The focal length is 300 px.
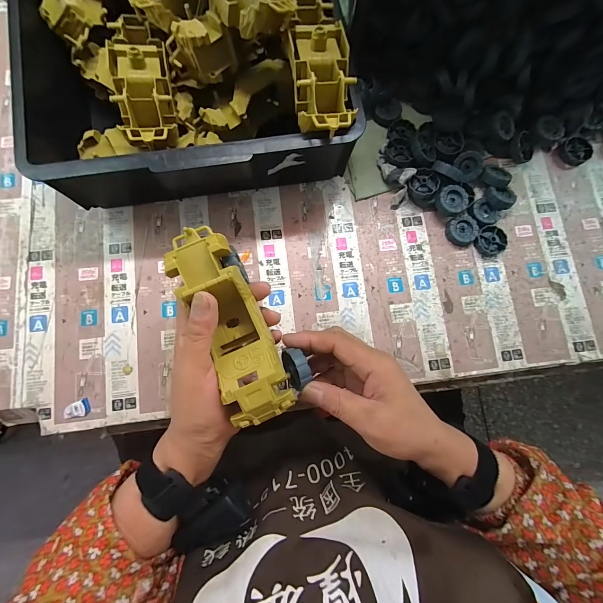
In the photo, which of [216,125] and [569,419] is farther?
[569,419]

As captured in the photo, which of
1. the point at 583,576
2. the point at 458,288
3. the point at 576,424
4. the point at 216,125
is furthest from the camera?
the point at 576,424

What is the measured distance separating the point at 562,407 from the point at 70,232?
4.477 ft

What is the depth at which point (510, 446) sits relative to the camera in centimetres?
28.2

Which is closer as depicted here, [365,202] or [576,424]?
[365,202]

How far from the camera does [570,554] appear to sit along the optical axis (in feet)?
0.760

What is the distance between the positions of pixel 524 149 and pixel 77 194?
0.567 m

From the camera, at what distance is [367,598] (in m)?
0.197

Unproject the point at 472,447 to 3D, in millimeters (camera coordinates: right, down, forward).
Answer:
(146, 124, 251)

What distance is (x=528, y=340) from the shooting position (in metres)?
0.376

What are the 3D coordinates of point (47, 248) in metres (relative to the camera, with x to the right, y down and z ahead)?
(-0.318, -0.066, 0.370)

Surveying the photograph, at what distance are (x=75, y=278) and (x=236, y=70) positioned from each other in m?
0.312

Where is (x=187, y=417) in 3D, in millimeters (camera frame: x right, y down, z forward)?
(-90, 91, 232)

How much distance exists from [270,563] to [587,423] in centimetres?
122.0

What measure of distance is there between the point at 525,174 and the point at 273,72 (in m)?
0.367

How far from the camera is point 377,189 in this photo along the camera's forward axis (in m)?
0.403

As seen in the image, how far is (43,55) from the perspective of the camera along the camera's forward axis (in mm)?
341

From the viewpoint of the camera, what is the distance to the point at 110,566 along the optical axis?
0.223 metres

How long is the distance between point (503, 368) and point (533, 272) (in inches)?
5.25

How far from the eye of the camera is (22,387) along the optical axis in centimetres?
34.4

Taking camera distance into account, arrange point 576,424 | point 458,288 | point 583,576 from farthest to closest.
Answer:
point 576,424
point 458,288
point 583,576

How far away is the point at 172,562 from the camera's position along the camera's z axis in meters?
0.268

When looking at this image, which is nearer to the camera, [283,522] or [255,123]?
[283,522]
